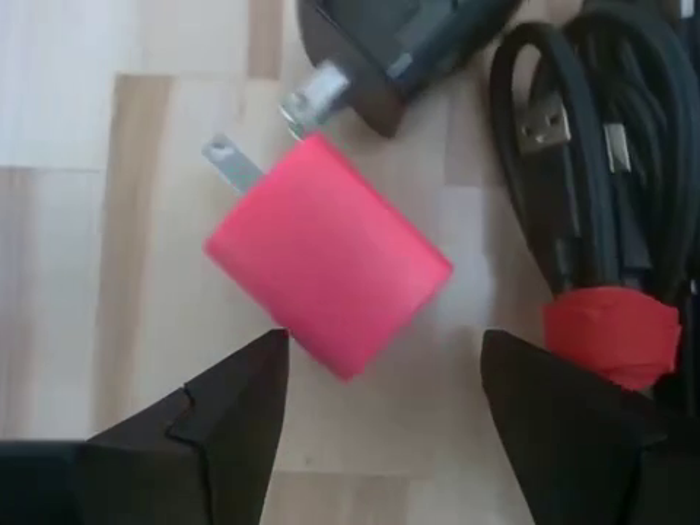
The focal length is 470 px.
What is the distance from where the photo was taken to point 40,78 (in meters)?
0.13

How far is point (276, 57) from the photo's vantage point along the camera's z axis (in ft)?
0.41

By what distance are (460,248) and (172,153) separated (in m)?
0.08

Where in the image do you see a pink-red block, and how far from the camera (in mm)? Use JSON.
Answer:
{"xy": [328, 277], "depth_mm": 90}

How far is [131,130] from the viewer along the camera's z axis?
0.12m

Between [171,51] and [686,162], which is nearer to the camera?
[686,162]

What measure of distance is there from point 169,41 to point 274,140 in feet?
0.13

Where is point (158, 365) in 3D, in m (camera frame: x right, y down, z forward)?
(-0.050, 0.027, 0.121)

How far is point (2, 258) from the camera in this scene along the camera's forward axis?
0.12m

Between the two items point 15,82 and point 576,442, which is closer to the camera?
point 576,442

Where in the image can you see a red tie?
[605, 328]

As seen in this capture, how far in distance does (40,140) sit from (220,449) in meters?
0.11

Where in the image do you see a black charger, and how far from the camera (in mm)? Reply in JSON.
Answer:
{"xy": [401, 43], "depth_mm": 92}

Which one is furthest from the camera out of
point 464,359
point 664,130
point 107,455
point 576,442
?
point 464,359

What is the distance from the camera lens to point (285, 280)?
0.297 feet

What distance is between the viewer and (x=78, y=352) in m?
0.12

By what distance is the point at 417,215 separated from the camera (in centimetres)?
12.3

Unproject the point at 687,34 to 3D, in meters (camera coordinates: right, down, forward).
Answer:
(0.072, -0.048, 0.101)

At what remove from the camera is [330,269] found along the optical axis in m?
0.09

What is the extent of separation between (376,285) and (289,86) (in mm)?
65
